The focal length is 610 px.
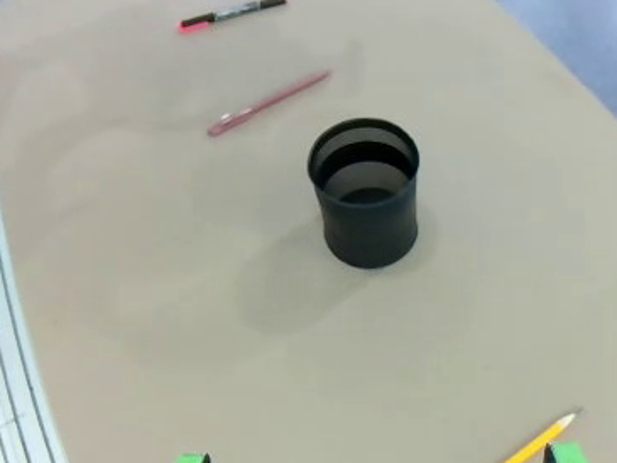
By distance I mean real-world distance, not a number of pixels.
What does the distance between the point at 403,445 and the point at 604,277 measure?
222 mm

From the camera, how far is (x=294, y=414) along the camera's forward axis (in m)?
0.461

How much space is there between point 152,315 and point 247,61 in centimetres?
30.5

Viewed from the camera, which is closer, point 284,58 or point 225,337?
point 225,337

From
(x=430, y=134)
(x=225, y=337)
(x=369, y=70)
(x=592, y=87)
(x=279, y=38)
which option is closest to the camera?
(x=225, y=337)

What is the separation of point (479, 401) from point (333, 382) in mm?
114

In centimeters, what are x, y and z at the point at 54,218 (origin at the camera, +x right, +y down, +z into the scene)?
(-26.1, -1.7, 59.8)

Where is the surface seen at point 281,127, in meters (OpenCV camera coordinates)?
(-0.028, -0.104, 0.609)

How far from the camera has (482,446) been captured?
0.425 m

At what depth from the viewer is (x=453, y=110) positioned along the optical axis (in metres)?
0.590

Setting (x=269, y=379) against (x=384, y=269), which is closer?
(x=269, y=379)

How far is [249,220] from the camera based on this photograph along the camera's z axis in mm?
558

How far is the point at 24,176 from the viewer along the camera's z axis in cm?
63.7

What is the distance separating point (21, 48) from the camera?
76.1 cm

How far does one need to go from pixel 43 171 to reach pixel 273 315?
323mm

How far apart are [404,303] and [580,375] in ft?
0.508

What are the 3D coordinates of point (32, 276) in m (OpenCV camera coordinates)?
(-0.273, 0.039, 0.567)

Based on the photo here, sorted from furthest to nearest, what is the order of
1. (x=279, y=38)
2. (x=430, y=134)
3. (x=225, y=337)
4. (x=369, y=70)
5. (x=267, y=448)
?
1. (x=279, y=38)
2. (x=369, y=70)
3. (x=430, y=134)
4. (x=225, y=337)
5. (x=267, y=448)

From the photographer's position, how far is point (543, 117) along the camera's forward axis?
572 millimetres

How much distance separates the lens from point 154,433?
0.469 metres

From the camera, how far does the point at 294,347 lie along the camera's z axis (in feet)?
1.606

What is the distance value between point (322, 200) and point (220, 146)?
19.2 cm

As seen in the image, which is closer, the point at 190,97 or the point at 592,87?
the point at 190,97
